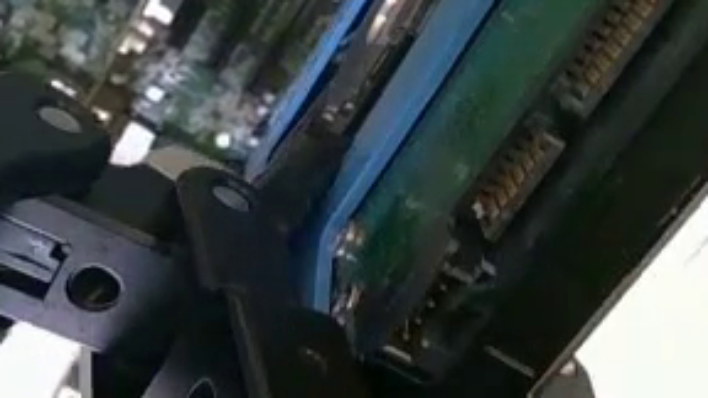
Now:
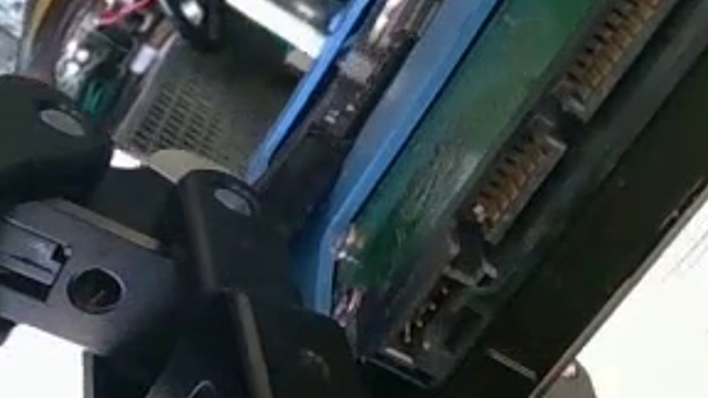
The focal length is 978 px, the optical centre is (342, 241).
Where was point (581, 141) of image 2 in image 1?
moved
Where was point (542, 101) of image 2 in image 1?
moved
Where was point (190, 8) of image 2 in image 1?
out of view
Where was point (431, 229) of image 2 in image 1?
moved
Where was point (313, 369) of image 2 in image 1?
on the gripper
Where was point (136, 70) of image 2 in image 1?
out of view
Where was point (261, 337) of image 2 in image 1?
on the gripper
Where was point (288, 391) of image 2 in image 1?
on the gripper
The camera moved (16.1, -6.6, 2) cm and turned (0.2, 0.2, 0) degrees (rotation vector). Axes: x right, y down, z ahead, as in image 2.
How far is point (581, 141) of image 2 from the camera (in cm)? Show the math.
Match in image 1: it moved, so can't triangulate
Depth: about 11.1 cm
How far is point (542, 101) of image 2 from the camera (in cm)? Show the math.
Match in image 1: it moved, so can't triangulate
Depth: about 11.1 cm
